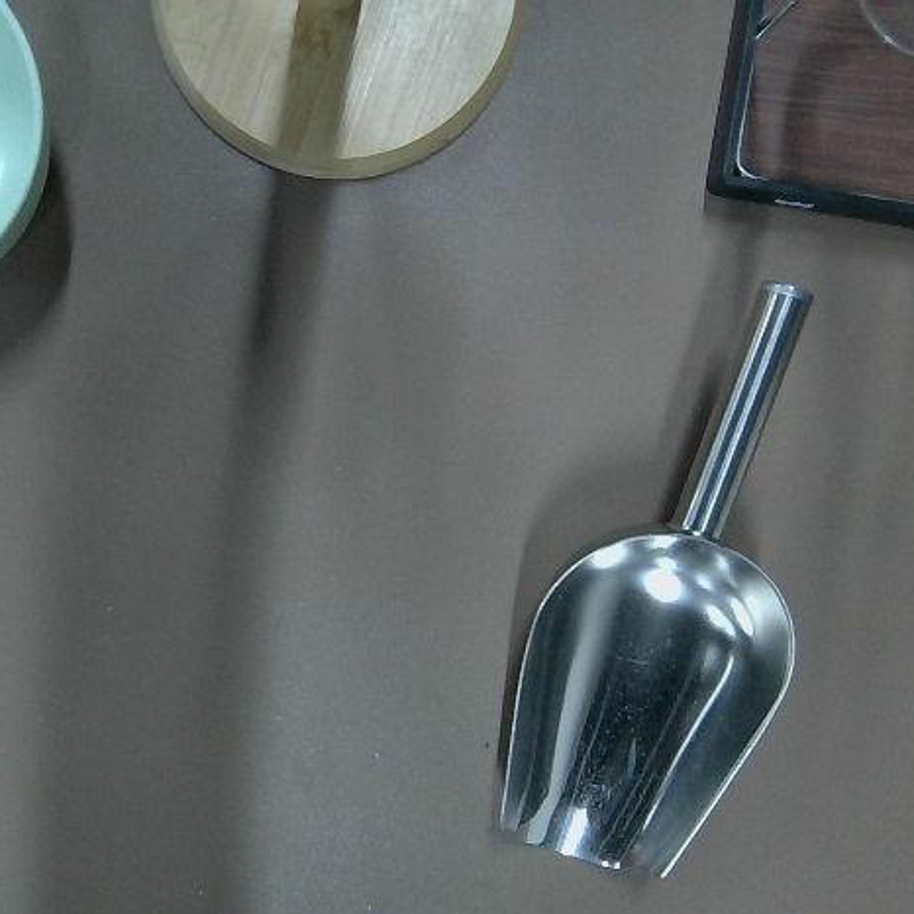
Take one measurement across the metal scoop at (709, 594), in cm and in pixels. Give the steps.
Actual size: about 7.6 cm
Endpoints: (620, 537), (794, 648)
Size in pixels = sqrt((794 - 620)^2 + (648 - 537)^2) = 206 px
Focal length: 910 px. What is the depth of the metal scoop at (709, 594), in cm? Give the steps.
Depth = focal length * actual size / size in pixels = 910 * 7.6 / 206 = 33.6 cm
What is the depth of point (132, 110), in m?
0.37
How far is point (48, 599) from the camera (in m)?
0.38
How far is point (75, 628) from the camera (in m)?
0.38
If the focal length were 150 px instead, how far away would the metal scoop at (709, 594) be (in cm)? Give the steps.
Depth = focal length * actual size / size in pixels = 150 * 7.6 / 206 = 5.5 cm
